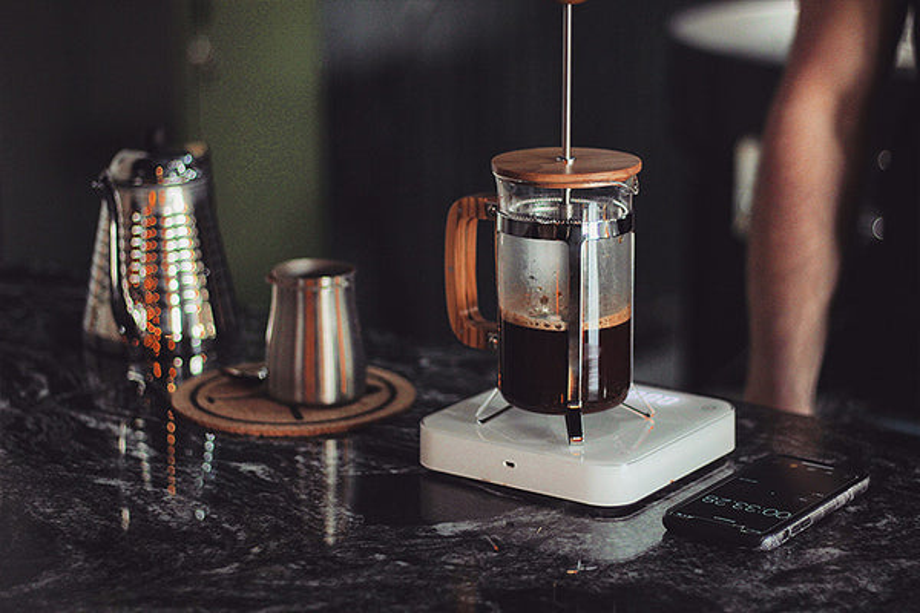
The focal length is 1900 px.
- I'd like the distance from the camera to the stainless steel kettle. I need it in metres. Answer in a sentence.
- From where the picture was taken, the stainless steel kettle is about 1.6 metres away.
- How far does the glass carafe at (x=551, y=278) extend at its longest in metres? Answer in a sentence.
- The span of the glass carafe at (x=551, y=278) along its longest direction is 0.2 metres.
- Guess the length of the cork coaster. I need it in metres. Answer in a sentence.
- Judging from the image, the cork coaster is about 0.2 metres long.
